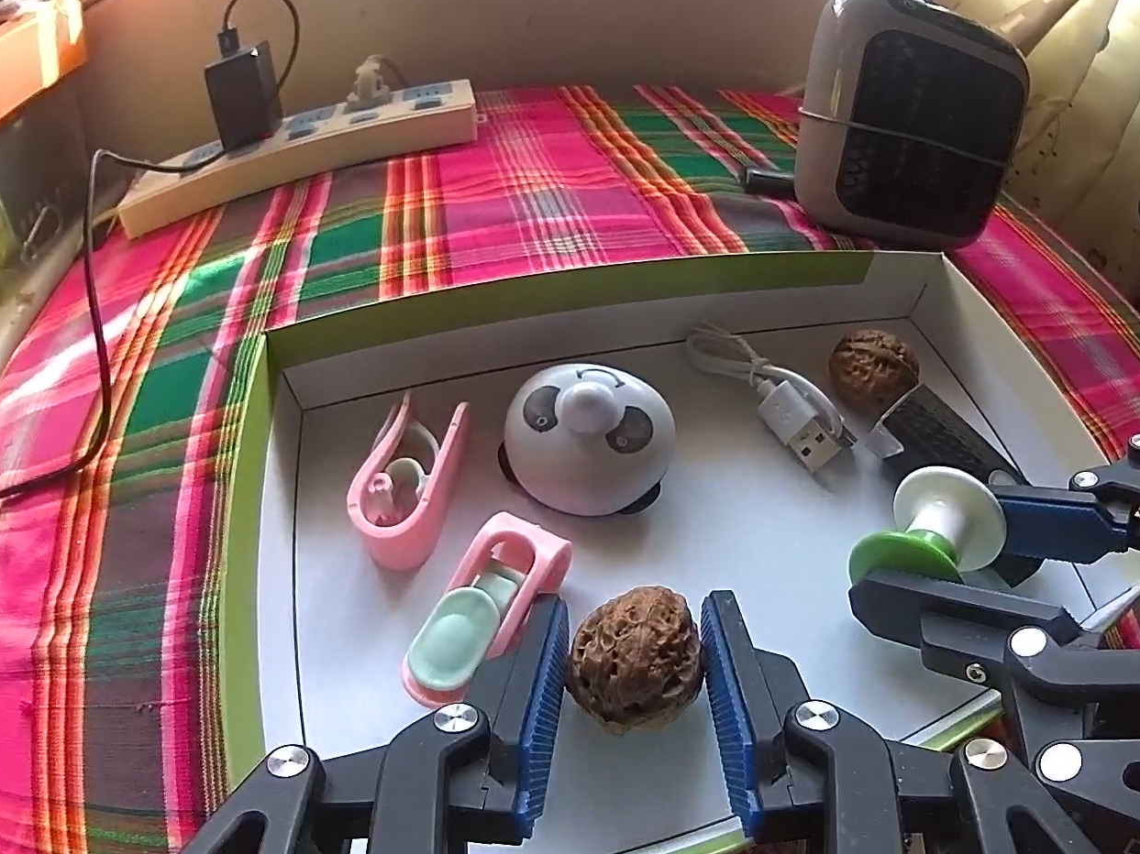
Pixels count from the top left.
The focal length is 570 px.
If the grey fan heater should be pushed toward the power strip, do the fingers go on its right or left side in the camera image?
Right
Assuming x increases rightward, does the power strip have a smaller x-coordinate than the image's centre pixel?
Yes
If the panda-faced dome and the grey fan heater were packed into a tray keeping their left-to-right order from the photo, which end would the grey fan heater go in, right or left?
Right
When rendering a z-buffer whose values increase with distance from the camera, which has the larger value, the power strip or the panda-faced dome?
The power strip
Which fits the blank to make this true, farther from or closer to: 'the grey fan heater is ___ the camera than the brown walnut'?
Farther from
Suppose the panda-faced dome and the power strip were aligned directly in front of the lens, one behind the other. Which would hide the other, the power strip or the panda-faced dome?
The panda-faced dome
